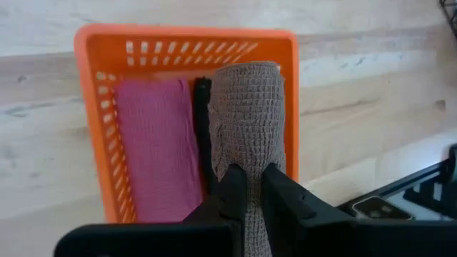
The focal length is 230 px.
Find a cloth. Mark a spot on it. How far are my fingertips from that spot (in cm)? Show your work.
Where the fingertips would meet: pixel (251, 171), depth ≈ 11.0 cm
Cloth: pixel (154, 106), depth ≈ 14.1 cm
Forward = object depth − fingertip depth = 14.1 − 11.0 = 3.1 cm
Right of the fingertips ≈ -5.6 cm
Down from the fingertips ≈ -3.4 cm
Total distance = √(forward² + right² + down²) = √(3.1² + (-5.6)² + (-3.4)²) = 7.2 cm
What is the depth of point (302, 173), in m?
0.240
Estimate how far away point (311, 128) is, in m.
0.234
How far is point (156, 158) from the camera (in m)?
0.148
